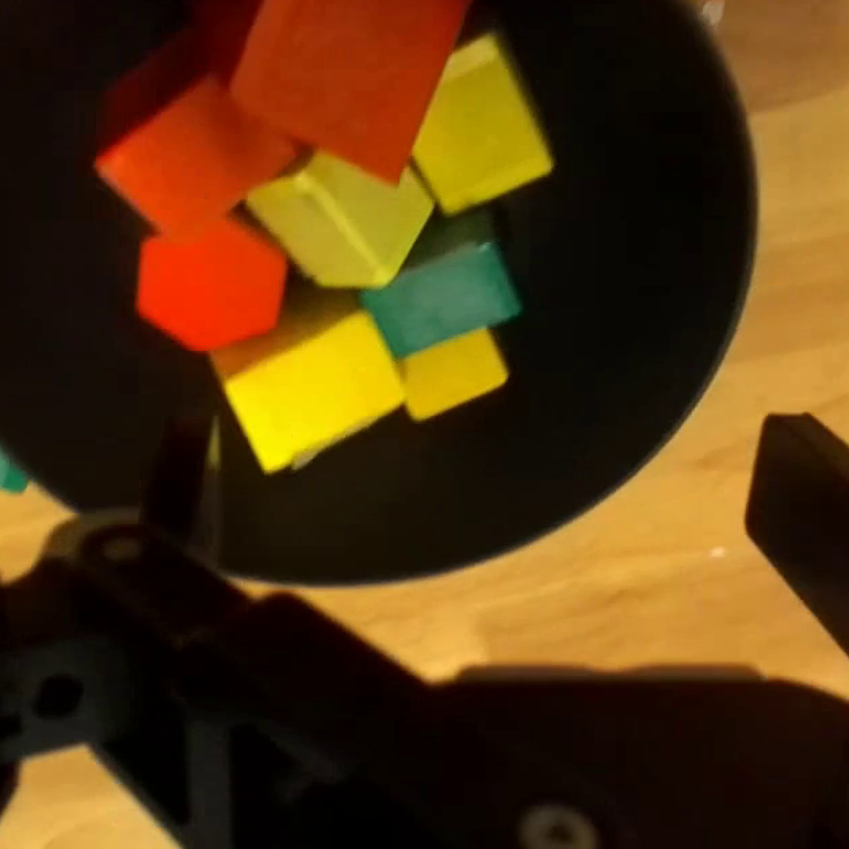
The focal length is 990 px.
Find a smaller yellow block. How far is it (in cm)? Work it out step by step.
Pixel: (454, 373)
Edge pixels: (406, 392), (500, 353)
Apparent size = √((500 - 406)² + (392 - 353)²) = 102 px
Real size ≈ 2.6 cm
Depth = focal length × real size / apparent size = 990 × 2.6 / 102 = 25.2 cm
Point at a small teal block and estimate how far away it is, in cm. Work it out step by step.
Pixel: (448, 298)
Edge pixels: (364, 307), (502, 259)
Apparent size = √((502 - 364)² + (307 - 259)²) = 146 px
Real size ≈ 3.5 cm
Depth = focal length × real size / apparent size = 990 × 3.5 / 146 = 23.7 cm
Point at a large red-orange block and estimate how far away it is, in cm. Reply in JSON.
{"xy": [333, 4], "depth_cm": 18.1}
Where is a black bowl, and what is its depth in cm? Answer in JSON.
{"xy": [429, 494], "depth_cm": 26.3}
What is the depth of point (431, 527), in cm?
25.8
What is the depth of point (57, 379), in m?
0.24
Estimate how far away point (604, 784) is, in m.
0.08
